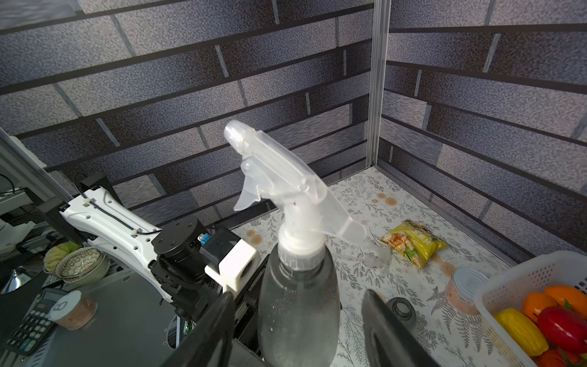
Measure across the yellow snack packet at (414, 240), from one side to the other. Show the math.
True size: about 11.0 cm
Edge pixels: (403, 256), (425, 226)
Size in the image = sqrt((425 - 403)^2 + (256 - 226)^2) = 37 px
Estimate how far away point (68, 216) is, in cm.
30.6
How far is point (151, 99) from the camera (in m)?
0.524
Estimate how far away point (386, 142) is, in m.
0.834
